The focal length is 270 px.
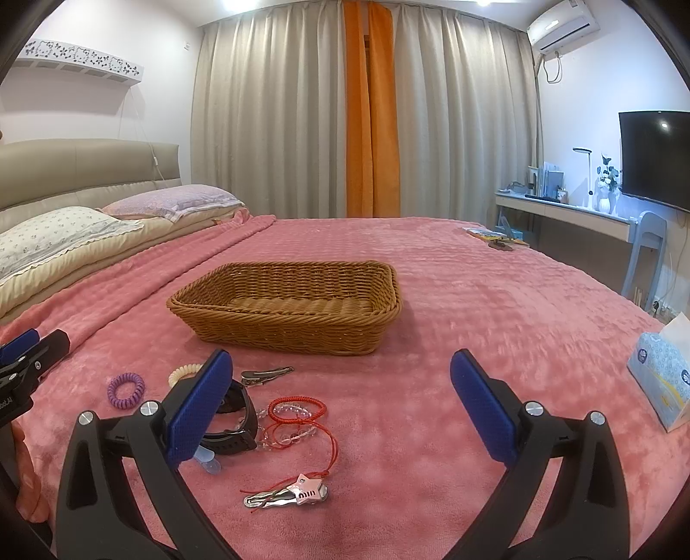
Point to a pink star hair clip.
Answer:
(289, 495)

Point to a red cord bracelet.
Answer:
(298,409)

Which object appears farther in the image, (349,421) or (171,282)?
(171,282)

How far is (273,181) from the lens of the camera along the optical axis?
198.1 centimetres

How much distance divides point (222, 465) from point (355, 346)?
0.580 ft

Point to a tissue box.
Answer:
[664,387]

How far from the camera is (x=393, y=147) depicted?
1.87m

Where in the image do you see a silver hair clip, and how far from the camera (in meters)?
(268, 374), 0.252 meters

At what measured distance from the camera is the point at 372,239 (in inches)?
34.51

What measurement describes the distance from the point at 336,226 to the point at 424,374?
3.257 ft

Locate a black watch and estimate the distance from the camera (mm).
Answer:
[235, 413], 200 mm

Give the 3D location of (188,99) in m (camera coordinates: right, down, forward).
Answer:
(-1.395, -1.620, 1.662)

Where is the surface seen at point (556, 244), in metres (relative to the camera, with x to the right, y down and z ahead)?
(1.614, -0.265, 1.538)

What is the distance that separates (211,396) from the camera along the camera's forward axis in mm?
80

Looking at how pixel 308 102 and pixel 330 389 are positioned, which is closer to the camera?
pixel 330 389

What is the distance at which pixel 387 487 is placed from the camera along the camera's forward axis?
13.5 cm

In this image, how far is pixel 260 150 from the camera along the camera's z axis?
74.22 inches

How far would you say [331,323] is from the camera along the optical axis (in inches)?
9.68

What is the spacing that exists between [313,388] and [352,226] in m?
0.99

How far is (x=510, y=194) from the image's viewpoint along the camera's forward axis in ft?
5.51

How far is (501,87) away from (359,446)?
8.797ft

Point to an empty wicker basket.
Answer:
[293, 310]

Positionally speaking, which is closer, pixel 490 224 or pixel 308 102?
pixel 308 102
